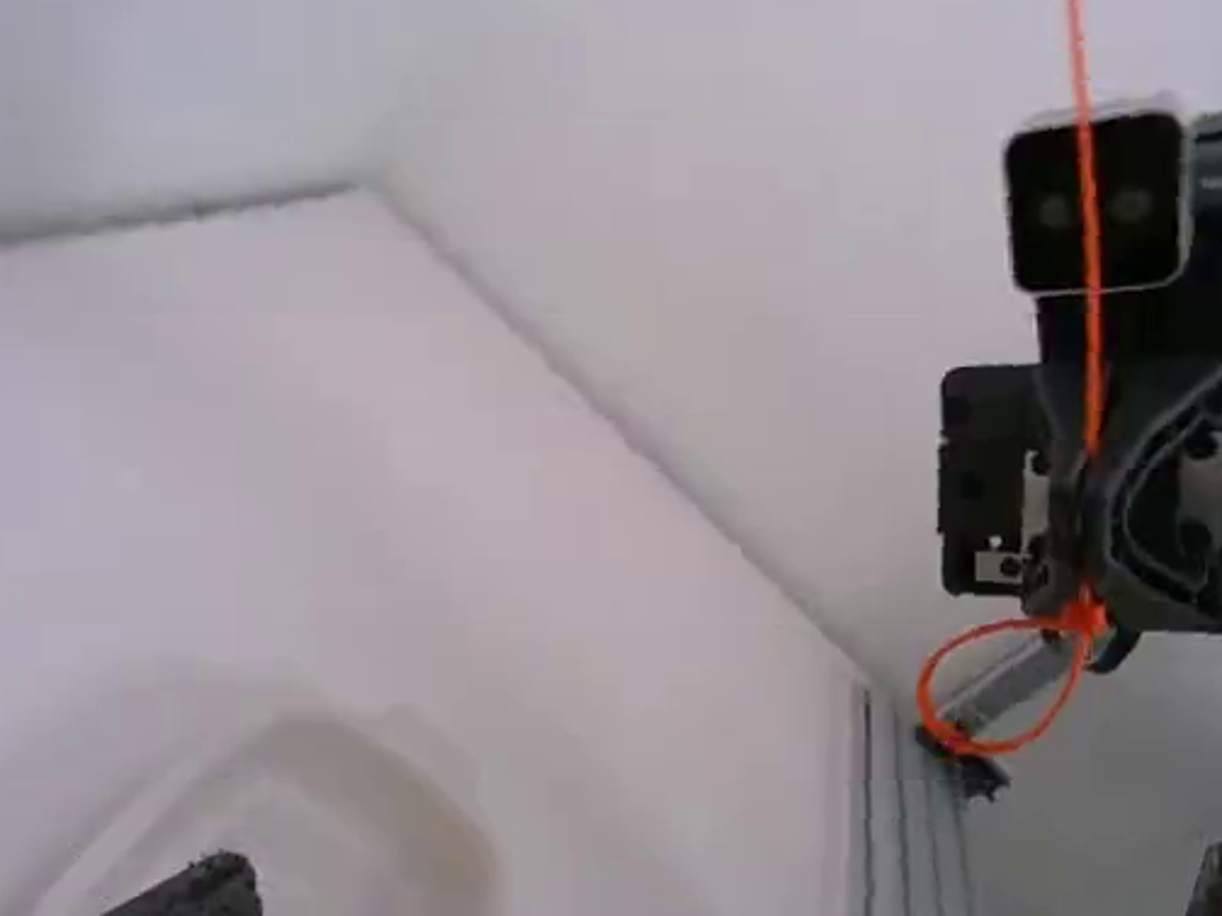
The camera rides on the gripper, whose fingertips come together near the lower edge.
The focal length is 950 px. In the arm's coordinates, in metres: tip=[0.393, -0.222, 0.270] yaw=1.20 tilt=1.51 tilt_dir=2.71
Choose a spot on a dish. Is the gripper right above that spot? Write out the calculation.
Dish: pixel (292, 841)
Going straight down, the gripper lands: below the image
Gap right in the image ≈ 0.017 m
Gap up in the image ≈ 0.220 m
Image right, in the arm's axes = (cos(yaw), sin(yaw)) = (cos(1.20), sin(1.20)) = (0.362, 0.932)
Image up, in the arm's axes = (-sin(yaw), cos(yaw)) = (-0.932, 0.362)
Move = gap right · image right + gap up · image up = 0.017 · (0.362, 0.932) + 0.220 · (-0.932, 0.362) = (-0.199, 0.095) m
New position = tip + move = (0.393, -0.222) + (-0.199, 0.095) = (0.194, -0.127) m
Length of the move = √((-0.199)² + 0.095²) = 0.221 m
Lined up (within 0.02 m)? 0.221 ≥ 0.02, so no
